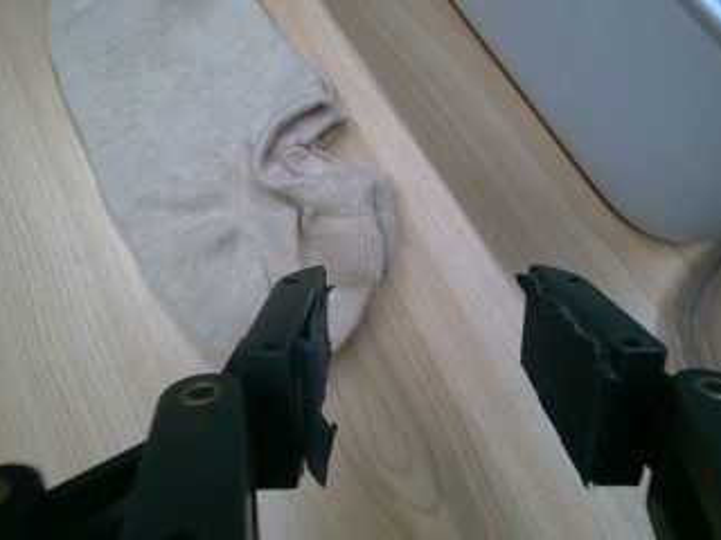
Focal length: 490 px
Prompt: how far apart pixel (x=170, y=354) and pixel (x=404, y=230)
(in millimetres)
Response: 87mm.

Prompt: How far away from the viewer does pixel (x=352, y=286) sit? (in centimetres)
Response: 16.4cm.

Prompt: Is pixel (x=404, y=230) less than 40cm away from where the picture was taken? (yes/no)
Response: Yes.

